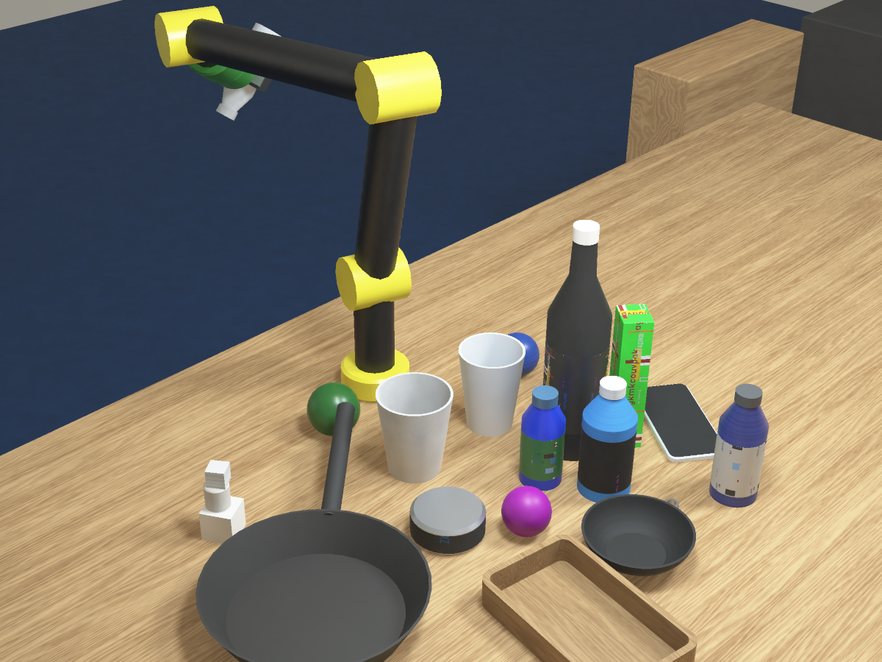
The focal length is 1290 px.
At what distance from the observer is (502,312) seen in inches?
73.65

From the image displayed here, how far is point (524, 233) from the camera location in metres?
2.09

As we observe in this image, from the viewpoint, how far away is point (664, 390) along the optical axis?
5.532 ft

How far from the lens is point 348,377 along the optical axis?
1665 mm

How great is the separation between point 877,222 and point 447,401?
3.214 ft

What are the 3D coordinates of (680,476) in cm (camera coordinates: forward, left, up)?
(154.3, -28.7, -17.4)

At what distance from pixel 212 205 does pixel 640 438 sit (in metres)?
2.84

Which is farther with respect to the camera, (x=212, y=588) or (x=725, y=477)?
(x=725, y=477)

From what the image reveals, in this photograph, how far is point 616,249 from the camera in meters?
2.04

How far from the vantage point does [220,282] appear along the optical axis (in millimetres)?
3756

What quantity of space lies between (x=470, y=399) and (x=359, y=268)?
0.692 ft

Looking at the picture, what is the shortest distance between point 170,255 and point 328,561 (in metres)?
2.63

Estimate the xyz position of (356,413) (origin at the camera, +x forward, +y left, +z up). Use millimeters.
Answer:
(1584, 104, -101)

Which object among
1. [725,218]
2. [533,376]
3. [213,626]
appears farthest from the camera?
[725,218]

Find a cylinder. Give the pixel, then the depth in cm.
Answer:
(217, 499), 140.8 cm

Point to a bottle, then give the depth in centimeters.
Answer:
[739, 449], 145.1 centimeters

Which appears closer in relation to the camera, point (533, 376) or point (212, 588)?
point (212, 588)

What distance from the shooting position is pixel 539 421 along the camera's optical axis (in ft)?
4.83

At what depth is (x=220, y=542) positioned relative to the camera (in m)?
1.43
